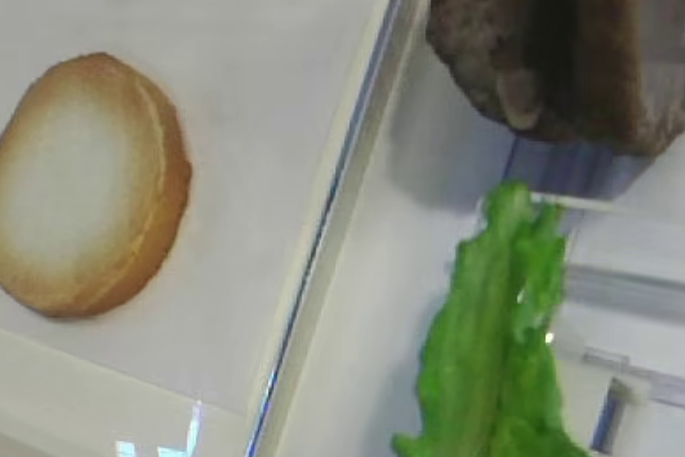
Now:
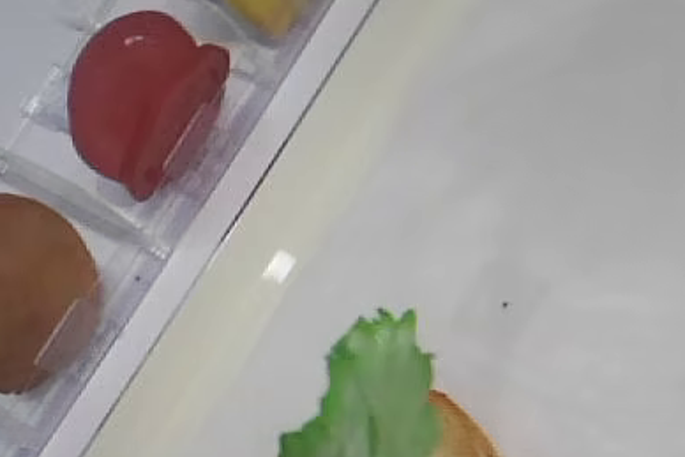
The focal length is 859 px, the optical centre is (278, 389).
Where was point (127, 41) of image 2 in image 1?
out of view
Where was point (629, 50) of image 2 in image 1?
out of view
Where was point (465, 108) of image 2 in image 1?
out of view
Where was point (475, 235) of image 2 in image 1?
out of view
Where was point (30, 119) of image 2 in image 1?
out of view
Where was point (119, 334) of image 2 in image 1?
out of view
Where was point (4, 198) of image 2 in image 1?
out of view
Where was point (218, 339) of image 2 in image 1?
out of view
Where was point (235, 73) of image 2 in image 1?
out of view
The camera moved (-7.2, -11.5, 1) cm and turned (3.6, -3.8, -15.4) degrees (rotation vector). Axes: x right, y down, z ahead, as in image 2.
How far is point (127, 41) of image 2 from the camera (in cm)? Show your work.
Match in image 1: out of view, so can't triangulate
Depth by eye ≈ 41.7 cm
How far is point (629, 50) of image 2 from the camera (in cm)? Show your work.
Match in image 1: out of view, so can't triangulate
Depth by eye ≈ 34.3 cm
